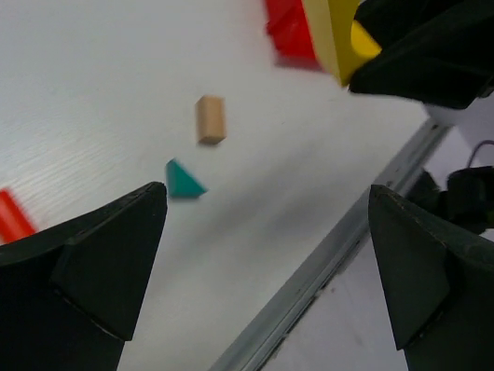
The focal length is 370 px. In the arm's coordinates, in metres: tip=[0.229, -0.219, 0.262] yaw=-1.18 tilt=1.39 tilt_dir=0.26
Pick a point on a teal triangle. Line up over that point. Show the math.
Teal triangle: at (183, 180)
Where the gripper would land: (115, 268)
Offset right in the picture ≈ 0.043 m
Offset up in the picture ≈ 0.087 m
Picture right, in the arm's axes = (cos(yaw), sin(yaw)) = (cos(-1.18), sin(-1.18)) = (0.381, -0.925)
Picture up, in the arm's axes = (-sin(yaw), cos(yaw)) = (0.925, 0.381)
Move = offset right × picture right + offset up × picture up = 0.043 × (0.381, -0.925) + 0.087 × (0.925, 0.381) = (0.097, -0.007) m
New position = tip + move = (0.229, -0.219) + (0.097, -0.007) = (0.326, -0.226) m
Distance to move = √(0.097² + (-0.007)²) = 0.097 m
Already lined up (within 0.02 m)? 0.097 ≥ 0.02, so no
